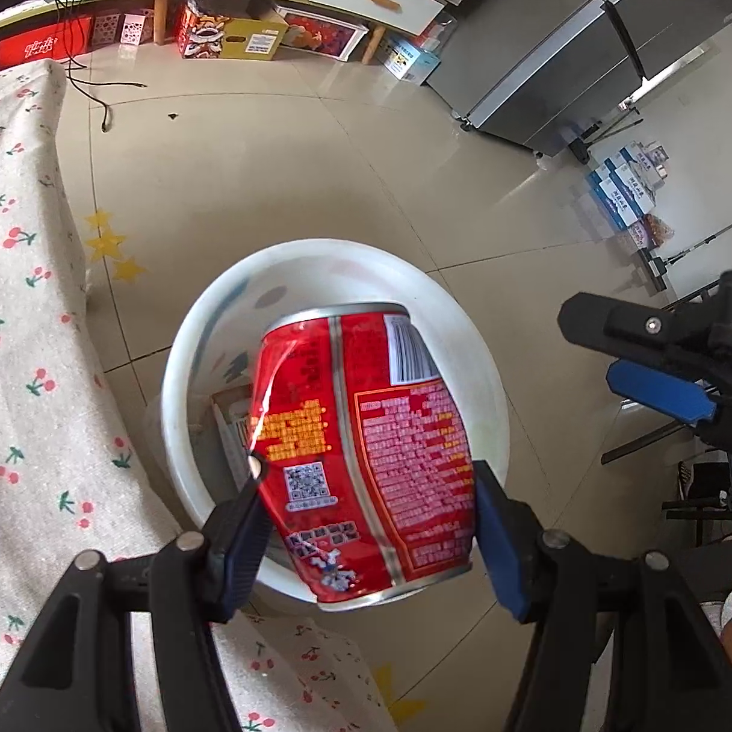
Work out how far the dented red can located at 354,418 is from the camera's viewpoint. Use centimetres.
Around 9.6 cm
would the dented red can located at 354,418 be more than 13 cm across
No
